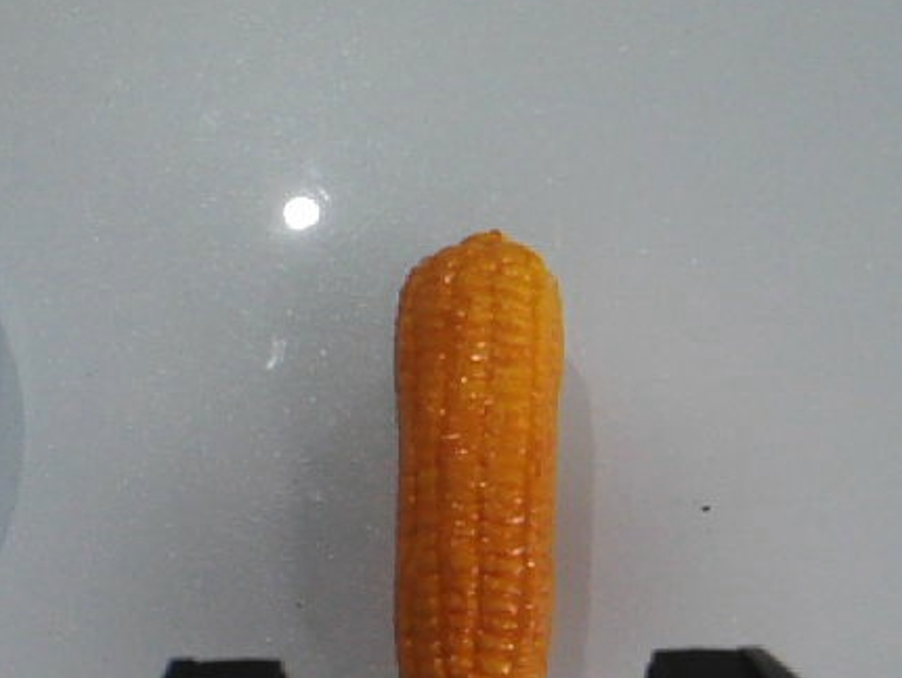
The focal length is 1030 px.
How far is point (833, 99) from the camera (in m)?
0.313
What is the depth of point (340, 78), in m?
0.327
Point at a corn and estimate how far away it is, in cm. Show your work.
Location: (481, 309)
Edges: (400, 505), (553, 506)
Apparent size = √((553 − 400)² + (506 − 505)²) = 153 px
Actual size ≈ 3.8 cm
Distance from the camera = focal length × actual size / apparent size = 1030 × 3.8 / 153 = 25.6 cm
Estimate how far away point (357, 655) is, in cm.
27.9
